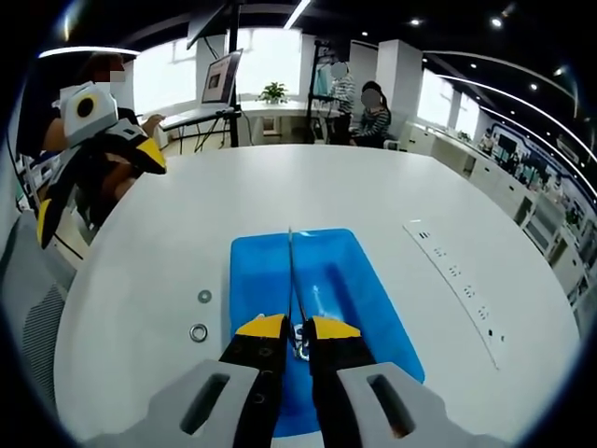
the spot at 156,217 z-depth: 277 millimeters
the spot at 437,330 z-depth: 157 millimeters
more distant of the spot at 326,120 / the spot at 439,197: The spot at 326,120
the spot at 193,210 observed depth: 300 millimeters
